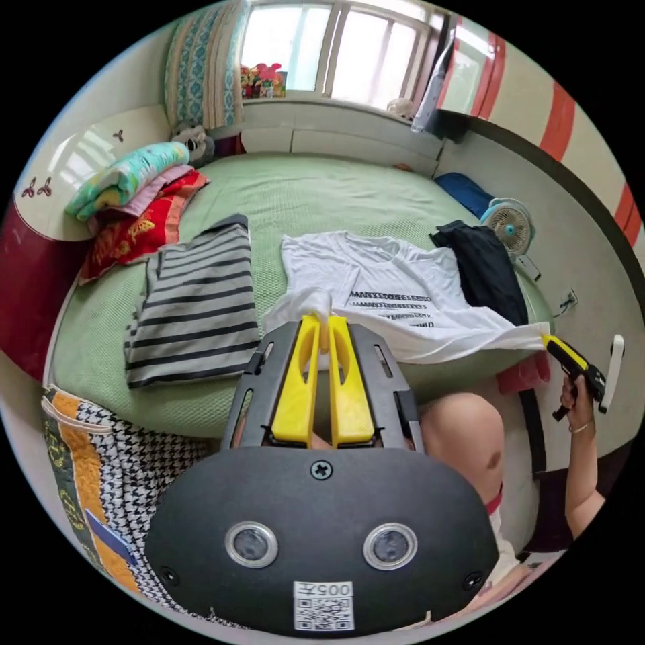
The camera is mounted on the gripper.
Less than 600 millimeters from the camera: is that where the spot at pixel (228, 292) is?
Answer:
yep
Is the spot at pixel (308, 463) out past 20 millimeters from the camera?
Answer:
yep
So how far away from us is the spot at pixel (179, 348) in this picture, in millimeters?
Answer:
Somewhere near 306 millimeters.
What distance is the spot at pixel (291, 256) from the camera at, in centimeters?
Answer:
47.7 centimeters or so.
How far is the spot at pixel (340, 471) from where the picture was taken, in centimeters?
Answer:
Depth: 4.7 centimeters.
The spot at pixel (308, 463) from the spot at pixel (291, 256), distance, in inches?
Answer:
19.4 inches or so.
